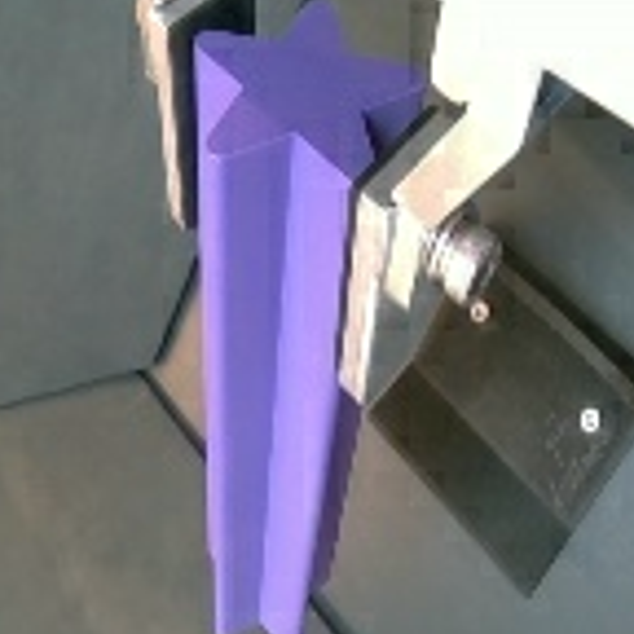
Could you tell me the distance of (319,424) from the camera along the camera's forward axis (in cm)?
14.8

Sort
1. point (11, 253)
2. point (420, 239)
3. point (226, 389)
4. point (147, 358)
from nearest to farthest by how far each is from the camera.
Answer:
point (420, 239) → point (226, 389) → point (11, 253) → point (147, 358)

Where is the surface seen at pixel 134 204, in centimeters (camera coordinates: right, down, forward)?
(-13.3, -6.1, 49.7)

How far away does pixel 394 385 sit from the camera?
0.43 metres

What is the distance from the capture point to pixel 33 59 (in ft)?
1.49

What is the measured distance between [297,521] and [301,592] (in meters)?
0.02

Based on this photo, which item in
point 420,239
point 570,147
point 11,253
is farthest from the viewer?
point 11,253

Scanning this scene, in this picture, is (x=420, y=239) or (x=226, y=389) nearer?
(x=420, y=239)

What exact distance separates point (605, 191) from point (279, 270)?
30.8 cm

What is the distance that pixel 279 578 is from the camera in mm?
189

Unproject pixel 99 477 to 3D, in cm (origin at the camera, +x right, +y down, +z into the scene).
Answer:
(-16.8, 9.3, 51.3)

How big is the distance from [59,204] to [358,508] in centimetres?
26.8

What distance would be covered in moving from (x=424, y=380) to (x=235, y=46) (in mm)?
321

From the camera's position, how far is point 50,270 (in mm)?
505

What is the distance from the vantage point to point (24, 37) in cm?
45.0

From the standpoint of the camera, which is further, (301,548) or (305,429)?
(301,548)

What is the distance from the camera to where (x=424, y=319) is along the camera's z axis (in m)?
0.43

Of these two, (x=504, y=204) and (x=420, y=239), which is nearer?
(x=420, y=239)

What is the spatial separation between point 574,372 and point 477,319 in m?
0.06

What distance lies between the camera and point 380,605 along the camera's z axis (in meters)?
0.46

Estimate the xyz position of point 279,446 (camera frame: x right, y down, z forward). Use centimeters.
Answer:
(-0.9, 2.3, 16.1)

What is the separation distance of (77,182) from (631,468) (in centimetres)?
38.2

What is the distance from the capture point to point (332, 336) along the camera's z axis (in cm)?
13.3
